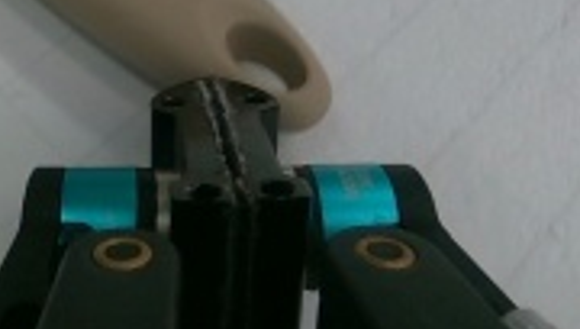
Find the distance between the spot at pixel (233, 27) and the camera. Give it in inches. 3.8 inches
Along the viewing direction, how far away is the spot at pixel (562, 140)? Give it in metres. 0.130 metres
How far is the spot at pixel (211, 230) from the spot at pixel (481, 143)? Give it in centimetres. 6.7 centimetres
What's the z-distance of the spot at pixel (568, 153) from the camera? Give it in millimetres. 130 millimetres
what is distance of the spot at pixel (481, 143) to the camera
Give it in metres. 0.127 metres
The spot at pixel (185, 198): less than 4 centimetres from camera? no
